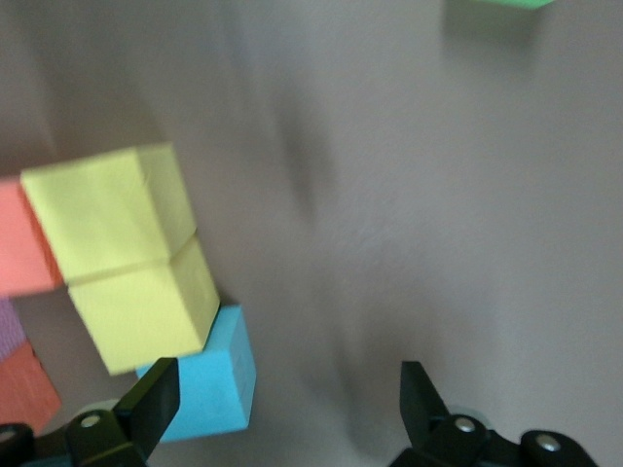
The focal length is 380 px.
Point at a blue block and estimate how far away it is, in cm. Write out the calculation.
Pixel: (217, 377)
Opposite edges: (204, 434), (231, 305)
Span in pixels = sqrt((231 - 204)**2 + (434 - 305)**2) = 132 px
Actual span ~ 8.7 cm
Distance from the camera = focal length * actual span / span in pixels = 380 * 8.7 / 132 = 25.0 cm
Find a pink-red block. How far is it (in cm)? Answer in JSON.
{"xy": [29, 269], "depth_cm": 20.5}
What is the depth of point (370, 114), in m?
0.246
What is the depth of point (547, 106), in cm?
25.1
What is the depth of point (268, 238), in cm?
26.7
